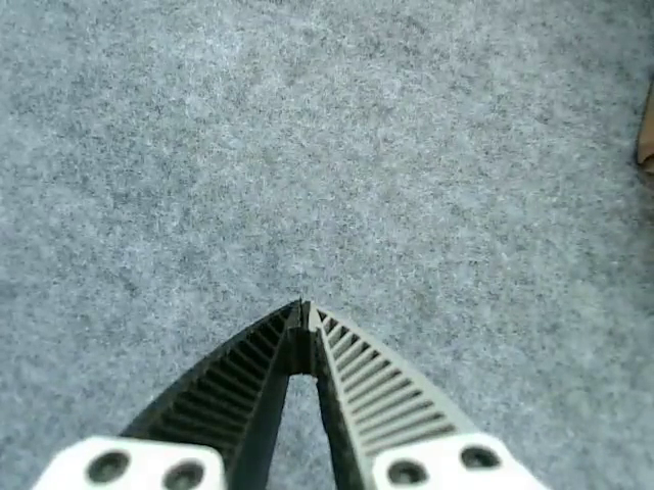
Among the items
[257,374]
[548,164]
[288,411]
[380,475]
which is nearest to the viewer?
[380,475]

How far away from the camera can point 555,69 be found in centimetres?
17.3

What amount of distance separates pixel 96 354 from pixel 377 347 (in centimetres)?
9.1

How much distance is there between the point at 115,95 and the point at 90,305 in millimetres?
72

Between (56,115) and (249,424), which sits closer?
(249,424)

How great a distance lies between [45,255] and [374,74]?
0.127 m

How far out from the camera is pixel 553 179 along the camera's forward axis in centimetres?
16.3

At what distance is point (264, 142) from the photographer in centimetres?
16.0

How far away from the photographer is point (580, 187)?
16.3 centimetres

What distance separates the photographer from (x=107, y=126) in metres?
0.157

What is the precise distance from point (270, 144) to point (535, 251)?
3.84 inches

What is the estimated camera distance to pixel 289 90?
0.164 meters

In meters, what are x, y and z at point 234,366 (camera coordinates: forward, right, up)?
(0.098, -0.020, -0.026)

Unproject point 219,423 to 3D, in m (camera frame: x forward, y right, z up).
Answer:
(0.084, -0.020, -0.032)

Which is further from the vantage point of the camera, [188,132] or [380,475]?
[188,132]

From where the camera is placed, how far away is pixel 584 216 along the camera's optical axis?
6.31 inches

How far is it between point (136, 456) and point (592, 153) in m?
0.169

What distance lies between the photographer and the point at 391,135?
0.163 metres

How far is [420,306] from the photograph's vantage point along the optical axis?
15.0 centimetres

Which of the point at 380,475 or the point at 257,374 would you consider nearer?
the point at 380,475

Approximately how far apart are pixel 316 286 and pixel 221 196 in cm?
4.4

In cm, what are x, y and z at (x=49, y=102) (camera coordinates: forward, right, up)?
(15.8, -9.5, 4.8)

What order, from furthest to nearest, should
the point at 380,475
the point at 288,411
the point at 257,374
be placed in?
the point at 288,411
the point at 257,374
the point at 380,475
